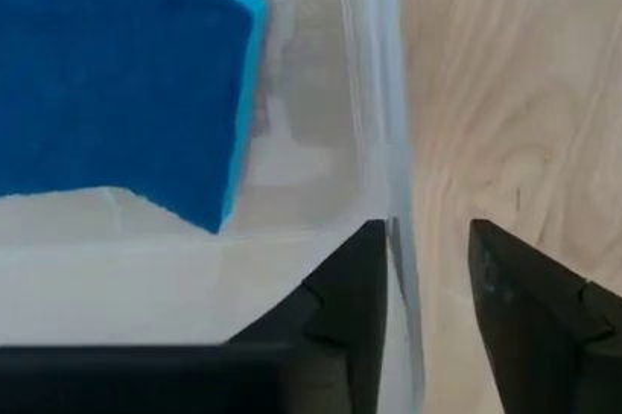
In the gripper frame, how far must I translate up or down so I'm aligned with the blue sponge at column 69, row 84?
It's 2.6cm up.
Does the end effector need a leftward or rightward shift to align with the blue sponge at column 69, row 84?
Left, as far as I can tell.
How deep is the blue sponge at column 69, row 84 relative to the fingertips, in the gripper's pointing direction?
3.6cm in the pointing direction.
